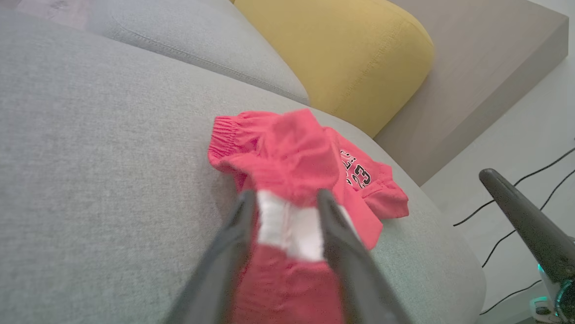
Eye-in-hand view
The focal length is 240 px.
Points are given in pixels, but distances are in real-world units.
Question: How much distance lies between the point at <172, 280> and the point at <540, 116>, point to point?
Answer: 1.196 meters

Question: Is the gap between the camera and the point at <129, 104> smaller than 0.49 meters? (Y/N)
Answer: Y

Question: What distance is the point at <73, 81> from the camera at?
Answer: 0.191 meters

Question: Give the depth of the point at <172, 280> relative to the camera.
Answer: 0.127 meters

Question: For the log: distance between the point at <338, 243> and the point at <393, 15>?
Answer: 0.806 meters

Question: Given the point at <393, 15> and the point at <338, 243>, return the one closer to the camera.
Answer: The point at <338, 243>

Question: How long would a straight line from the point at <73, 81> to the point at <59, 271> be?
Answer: 0.161 meters

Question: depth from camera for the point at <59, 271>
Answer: 0.102 meters

